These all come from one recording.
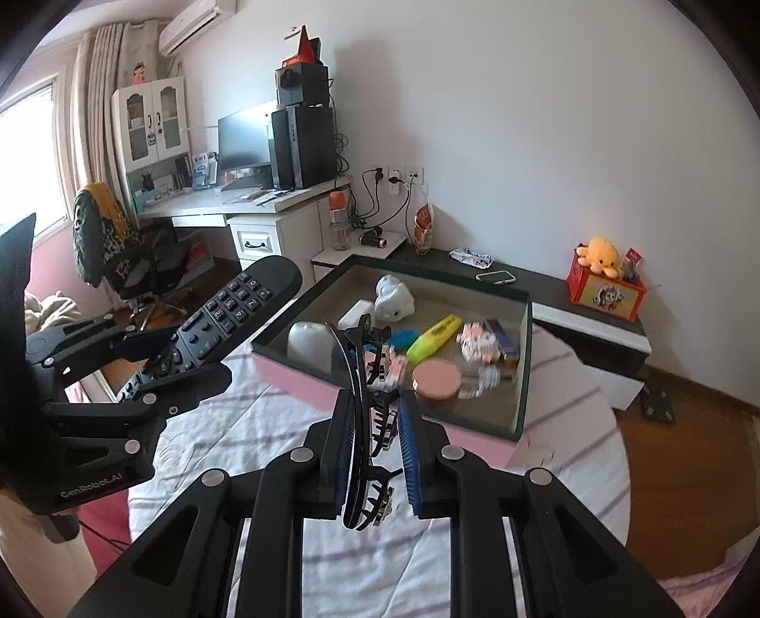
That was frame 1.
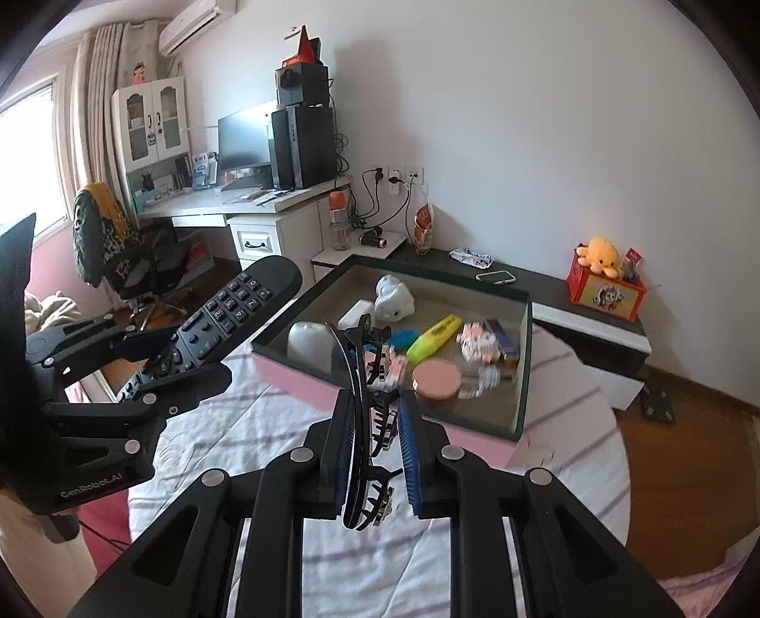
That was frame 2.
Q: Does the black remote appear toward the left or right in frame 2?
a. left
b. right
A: a.
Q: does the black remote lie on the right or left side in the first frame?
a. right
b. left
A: b.
